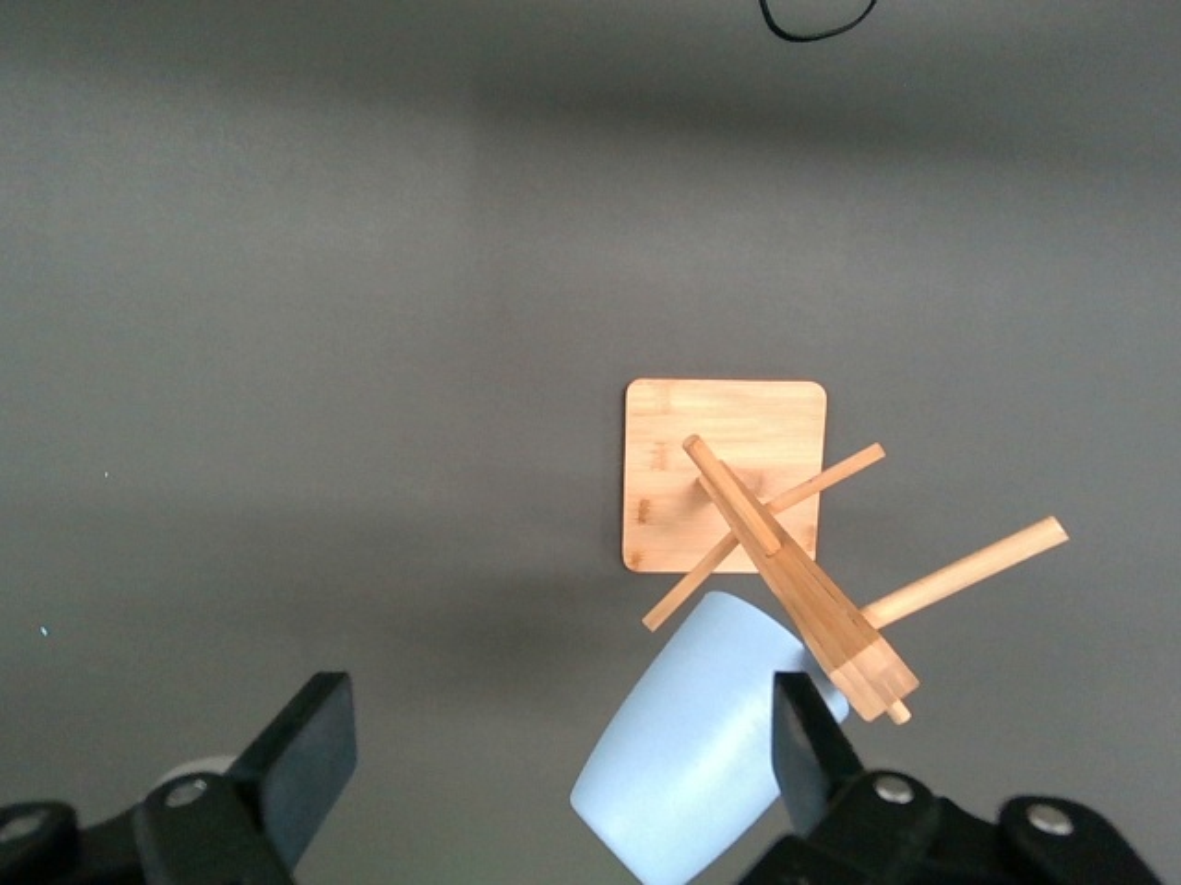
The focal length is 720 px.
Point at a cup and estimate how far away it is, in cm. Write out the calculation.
Pixel: (692, 756)
Edges: (610, 848), (793, 636)
Size in pixels = √((793 − 610)² + (848 − 636)²) = 280 px
True size ≈ 10.8 cm
Depth = focal length × true size / size in pixels = 720 × 10.8 / 280 = 27.8 cm
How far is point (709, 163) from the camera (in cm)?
55.4
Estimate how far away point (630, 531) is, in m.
0.591
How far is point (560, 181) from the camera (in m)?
0.554
